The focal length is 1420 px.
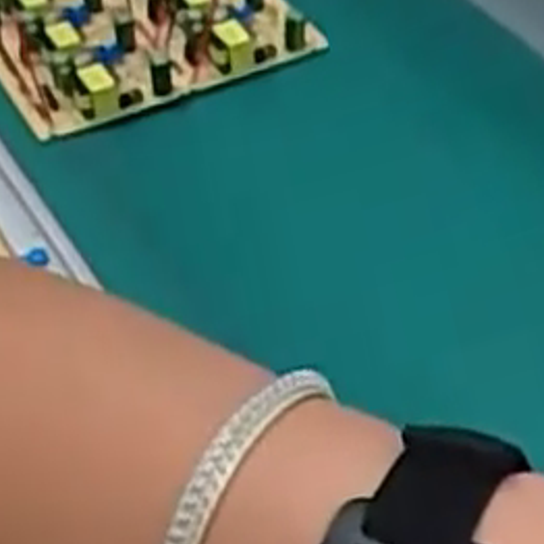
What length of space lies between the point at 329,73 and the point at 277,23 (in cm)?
3.1

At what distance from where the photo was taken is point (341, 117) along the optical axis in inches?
22.49

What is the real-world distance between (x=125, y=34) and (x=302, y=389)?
28.4cm

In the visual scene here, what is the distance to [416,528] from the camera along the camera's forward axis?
0.28 meters

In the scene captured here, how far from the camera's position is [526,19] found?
529mm

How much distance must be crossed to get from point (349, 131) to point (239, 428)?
0.946ft

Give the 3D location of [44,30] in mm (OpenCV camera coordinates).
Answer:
(-91, -97, 561)

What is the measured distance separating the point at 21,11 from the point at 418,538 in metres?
0.36

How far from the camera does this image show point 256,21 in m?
0.58

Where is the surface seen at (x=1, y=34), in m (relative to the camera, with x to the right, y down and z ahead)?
(-0.108, -0.095, 0.556)

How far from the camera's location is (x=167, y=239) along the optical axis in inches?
22.73

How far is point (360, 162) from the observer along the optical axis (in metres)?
0.58

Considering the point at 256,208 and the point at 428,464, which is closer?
the point at 428,464

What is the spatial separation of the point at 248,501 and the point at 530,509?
5.7cm

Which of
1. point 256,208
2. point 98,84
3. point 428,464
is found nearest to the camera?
point 428,464

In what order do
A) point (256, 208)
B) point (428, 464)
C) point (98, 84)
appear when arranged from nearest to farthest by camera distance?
point (428, 464)
point (98, 84)
point (256, 208)

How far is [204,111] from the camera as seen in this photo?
0.55 metres

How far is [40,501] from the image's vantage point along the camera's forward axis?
32.5cm

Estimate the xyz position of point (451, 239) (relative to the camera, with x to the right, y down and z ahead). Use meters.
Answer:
(0.075, -0.014, 0.599)

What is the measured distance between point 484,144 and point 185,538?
316 mm

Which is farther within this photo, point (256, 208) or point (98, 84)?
point (256, 208)

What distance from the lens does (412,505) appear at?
28.8 centimetres
